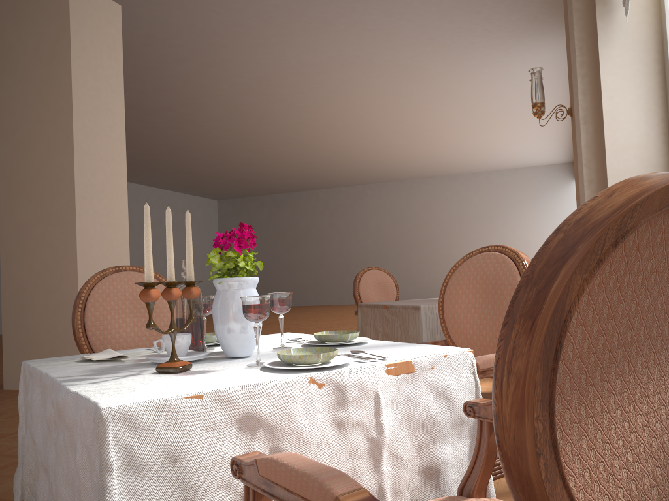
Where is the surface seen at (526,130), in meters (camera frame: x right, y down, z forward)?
(4.30, -2.86, 12.99)

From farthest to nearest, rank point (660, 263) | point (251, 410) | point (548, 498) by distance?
point (251, 410)
point (660, 263)
point (548, 498)

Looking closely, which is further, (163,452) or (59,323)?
(59,323)

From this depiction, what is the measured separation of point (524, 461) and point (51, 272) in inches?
206

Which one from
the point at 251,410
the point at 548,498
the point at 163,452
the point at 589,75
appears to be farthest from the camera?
the point at 589,75

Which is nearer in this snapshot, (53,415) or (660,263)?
(660,263)

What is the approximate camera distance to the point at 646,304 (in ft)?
1.95

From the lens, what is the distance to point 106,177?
532cm

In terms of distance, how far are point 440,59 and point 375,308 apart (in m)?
5.94

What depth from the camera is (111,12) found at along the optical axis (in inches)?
217

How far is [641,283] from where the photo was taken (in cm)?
58

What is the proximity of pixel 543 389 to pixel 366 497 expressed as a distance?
234mm

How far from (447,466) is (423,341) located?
201cm

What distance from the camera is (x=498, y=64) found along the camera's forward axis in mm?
8828

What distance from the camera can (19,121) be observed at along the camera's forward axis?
5.20 metres

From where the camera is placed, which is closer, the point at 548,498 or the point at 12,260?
the point at 548,498

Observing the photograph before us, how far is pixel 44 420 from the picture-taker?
1.19 m

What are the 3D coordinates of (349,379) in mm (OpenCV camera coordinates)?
(28, 220, 1047)

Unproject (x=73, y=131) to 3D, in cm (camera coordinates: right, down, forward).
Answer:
(-224, -108, 498)

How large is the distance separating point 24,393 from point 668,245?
1402 millimetres

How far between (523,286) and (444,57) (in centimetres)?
857

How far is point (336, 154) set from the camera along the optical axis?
14543 mm

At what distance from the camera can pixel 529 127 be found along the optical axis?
1277 centimetres
